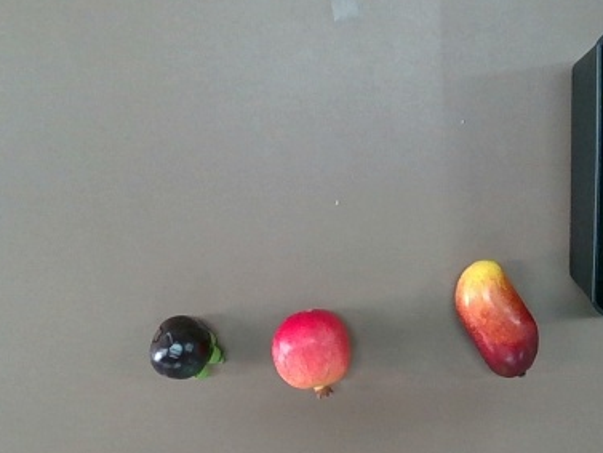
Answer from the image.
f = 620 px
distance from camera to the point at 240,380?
Approx. 66.0 cm.
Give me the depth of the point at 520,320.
Approx. 57.0 cm.
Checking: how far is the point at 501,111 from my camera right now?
Approx. 59.7 cm.
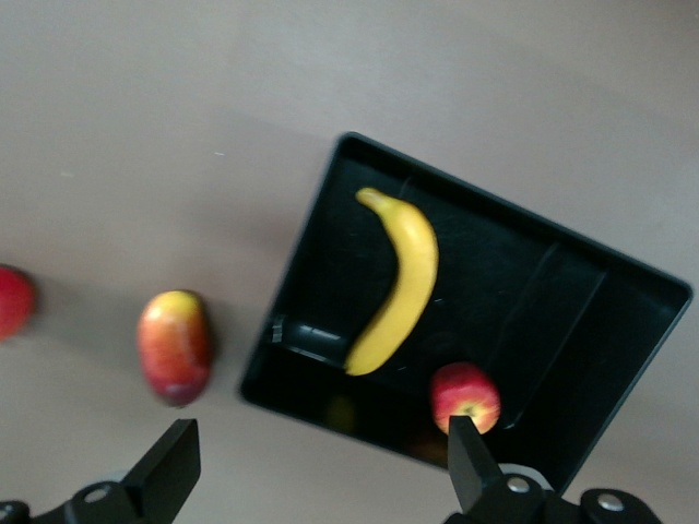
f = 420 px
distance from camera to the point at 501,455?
Approx. 45.3 cm.
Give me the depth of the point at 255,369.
Approx. 38.9 cm.
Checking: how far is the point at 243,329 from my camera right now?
Approx. 45.1 cm.
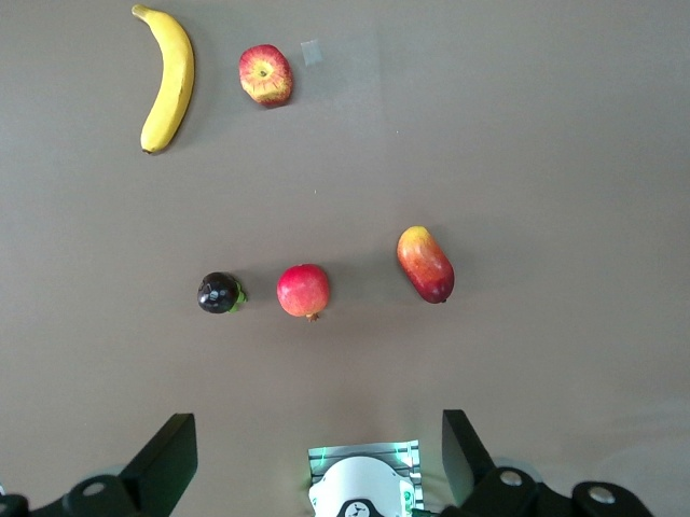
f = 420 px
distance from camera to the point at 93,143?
Approx. 60.8 cm.
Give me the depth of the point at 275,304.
Approx. 66.8 cm.
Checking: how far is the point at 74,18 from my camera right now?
Approx. 56.6 cm.
